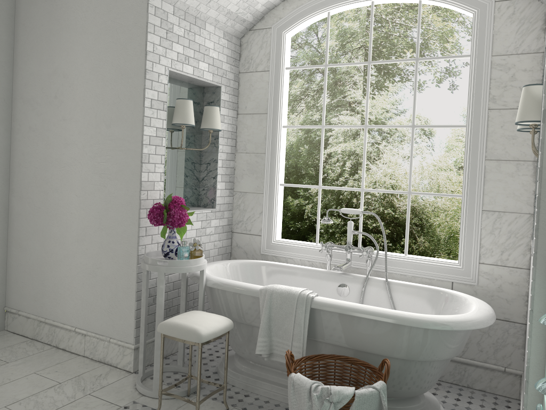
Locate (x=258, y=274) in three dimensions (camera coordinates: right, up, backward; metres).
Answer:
(-0.12, -0.75, -3.94)

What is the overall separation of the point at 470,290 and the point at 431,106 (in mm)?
5668

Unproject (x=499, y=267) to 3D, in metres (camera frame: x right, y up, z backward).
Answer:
(1.62, -0.59, -3.38)

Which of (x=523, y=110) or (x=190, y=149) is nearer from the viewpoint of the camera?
(x=523, y=110)

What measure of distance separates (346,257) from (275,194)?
0.90 m

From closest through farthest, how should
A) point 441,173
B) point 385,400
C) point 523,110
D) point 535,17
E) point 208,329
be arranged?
point 385,400 < point 523,110 < point 208,329 < point 535,17 < point 441,173

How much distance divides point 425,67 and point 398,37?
2.59ft

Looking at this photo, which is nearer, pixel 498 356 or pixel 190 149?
pixel 498 356

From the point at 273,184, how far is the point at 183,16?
62.7 inches

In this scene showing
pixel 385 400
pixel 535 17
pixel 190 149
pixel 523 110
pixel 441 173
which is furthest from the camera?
pixel 441 173

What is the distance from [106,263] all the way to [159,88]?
4.53 ft

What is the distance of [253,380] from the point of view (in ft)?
10.7

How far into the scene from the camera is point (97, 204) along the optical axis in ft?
11.9

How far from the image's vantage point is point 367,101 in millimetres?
3873

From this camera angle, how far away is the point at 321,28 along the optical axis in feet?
31.3

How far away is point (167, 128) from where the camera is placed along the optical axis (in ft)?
12.7

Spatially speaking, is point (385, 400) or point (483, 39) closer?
point (385, 400)

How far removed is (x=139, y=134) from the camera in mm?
3413

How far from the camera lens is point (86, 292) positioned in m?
3.69

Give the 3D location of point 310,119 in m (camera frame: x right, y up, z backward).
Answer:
(0.77, 1.34, -9.66)

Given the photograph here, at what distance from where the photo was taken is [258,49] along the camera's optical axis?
4333 millimetres

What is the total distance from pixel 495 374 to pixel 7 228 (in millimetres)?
4129

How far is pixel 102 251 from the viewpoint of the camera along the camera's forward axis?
11.8ft
